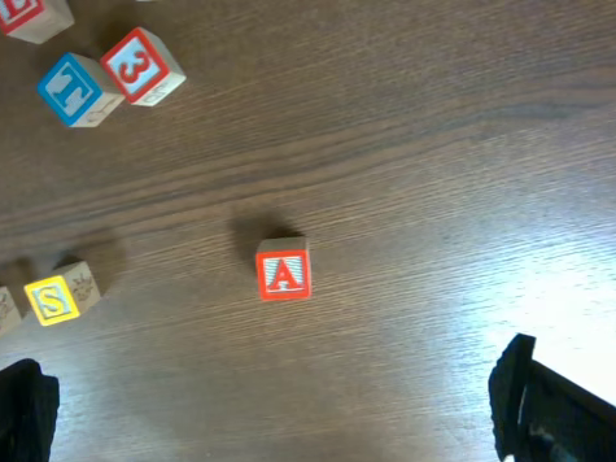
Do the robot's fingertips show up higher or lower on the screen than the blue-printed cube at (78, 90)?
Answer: The robot's fingertips are lower in the image.
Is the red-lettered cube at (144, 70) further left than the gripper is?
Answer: yes
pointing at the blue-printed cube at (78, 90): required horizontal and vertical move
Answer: Translate 10.1 cm left and 4.5 cm up.
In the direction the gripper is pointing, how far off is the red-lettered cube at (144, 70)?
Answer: Roughly 17.8 cm ahead of the tips.
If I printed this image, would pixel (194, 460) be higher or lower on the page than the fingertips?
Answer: Pixel (194, 460) is lower in the image.
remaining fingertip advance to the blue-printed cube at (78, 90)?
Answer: 18.2 cm along the approach axis.
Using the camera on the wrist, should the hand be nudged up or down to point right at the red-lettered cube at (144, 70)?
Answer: Nudge it up.
